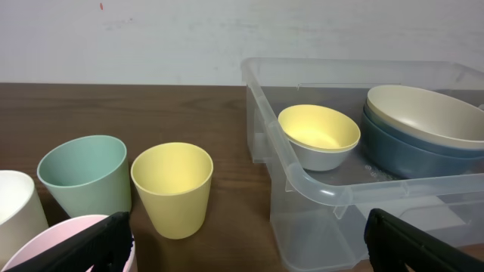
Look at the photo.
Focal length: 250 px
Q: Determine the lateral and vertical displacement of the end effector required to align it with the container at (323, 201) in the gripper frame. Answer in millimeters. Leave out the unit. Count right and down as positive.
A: (+50, +31)
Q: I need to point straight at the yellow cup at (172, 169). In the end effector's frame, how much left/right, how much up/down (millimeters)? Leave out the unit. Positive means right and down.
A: (-79, +82)
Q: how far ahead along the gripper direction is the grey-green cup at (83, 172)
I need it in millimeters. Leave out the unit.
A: 154
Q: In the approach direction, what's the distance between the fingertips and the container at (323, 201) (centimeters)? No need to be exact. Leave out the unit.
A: 5
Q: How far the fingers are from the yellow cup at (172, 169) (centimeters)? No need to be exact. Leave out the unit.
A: 20
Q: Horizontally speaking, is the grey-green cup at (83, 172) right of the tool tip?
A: no
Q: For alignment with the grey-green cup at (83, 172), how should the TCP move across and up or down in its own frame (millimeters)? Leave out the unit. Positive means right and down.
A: (-177, +83)
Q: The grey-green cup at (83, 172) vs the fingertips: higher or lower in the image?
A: higher
